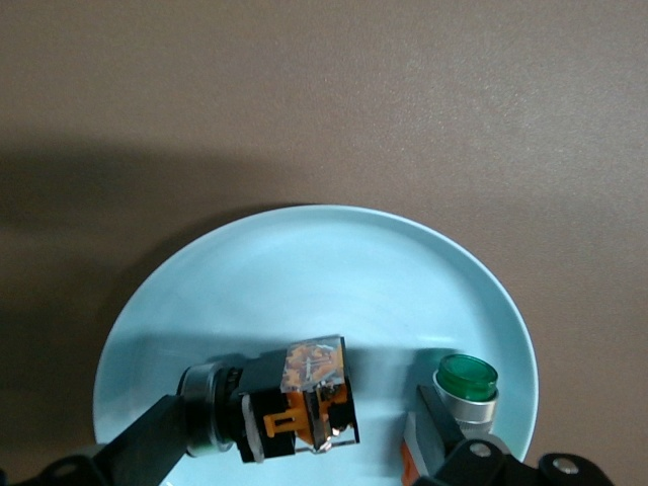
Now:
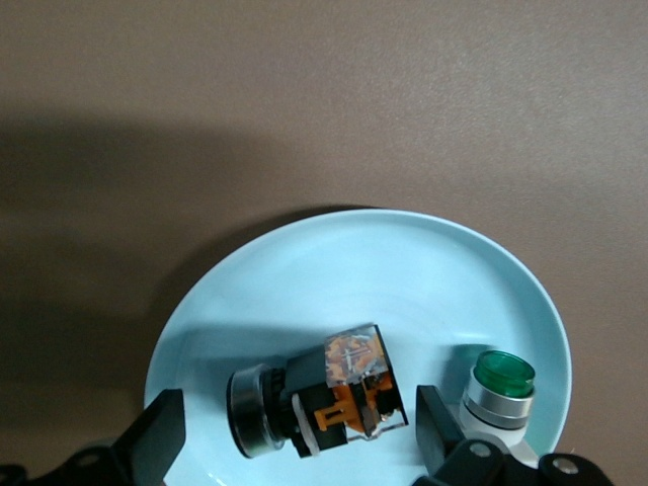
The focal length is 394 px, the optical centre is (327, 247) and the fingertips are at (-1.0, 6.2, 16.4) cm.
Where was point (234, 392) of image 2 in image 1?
[186, 387]
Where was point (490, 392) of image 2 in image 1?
[452, 396]
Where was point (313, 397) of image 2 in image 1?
[264, 400]
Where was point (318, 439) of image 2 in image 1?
[264, 446]
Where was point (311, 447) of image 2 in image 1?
[255, 453]
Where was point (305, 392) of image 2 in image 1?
[256, 394]
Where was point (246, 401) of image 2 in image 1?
[196, 397]
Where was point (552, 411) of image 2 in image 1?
[519, 415]
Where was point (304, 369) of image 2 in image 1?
[261, 371]
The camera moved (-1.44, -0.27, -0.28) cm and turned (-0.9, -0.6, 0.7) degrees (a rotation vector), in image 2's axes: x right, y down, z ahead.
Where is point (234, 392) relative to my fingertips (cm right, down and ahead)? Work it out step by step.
Same point in image 1: (186, 387)
Lens distortion: small
Corrected for the turn = (186, 387) rotated by (0.9, 0.6, -0.7) degrees = (193, 381)
Disparity in x = 193 - 234 = -41 px
Pixels from centre = 193 - 327 = -134 px
Depth = (focal length * move right - pixels from centre * move ahead) / disparity = (394 * (-1.44) - (-134) * (-0.28)) / (-41) = (-567.36 - 37.52) / (-41) = -604.88 / (-41) = 14.8 cm
Right of the camera = (x - centre x) * depth / focal length = (234 - 327) * 14.8 / 394 = -3.5 cm
Down from the camera = (y - centre y) * depth / focal length = (392 - 247) * 14.8 / 394 = 5.4 cm
Offset = (right, down, depth) - fingertips = (-3.5, 5.4, 14.8) - (-1.0, 6.2, 16.4) = (-2.5, -0.8, -1.6) cm
If I closed now, would that point be between the fingertips? maybe
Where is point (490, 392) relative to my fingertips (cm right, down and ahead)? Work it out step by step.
Same point in image 1: (452, 396)
Lens distortion: small
Corrected for the turn = (452, 396) rotated by (0.9, 0.6, -0.7) degrees = (458, 388)
Disparity in x = 458 - 490 = -32 px
Pixels from centre = 458 - 327 = 131 px
Depth = (focal length * move right - pixels from centre * move ahead) / disparity = (394 * (-1.44) - 131 * (-0.28)) / (-32) = (-567.36 - (-36.68)) / (-32) = -530.68 / (-32) = 16.6 cm
Right of the camera = (x - centre x) * depth / focal length = (490 - 327) * 16.6 / 394 = 6.9 cm
Down from the camera = (y - centre y) * depth / focal length = (392 - 247) * 16.6 / 394 = 6.1 cm
Offset = (right, down, depth) - fingertips = (6.9, 6.1, 16.6) - (-1.0, 6.2, 16.4) = (7.9, -0.1, 0.2) cm
If I closed now, would that point be between the fingertips? no
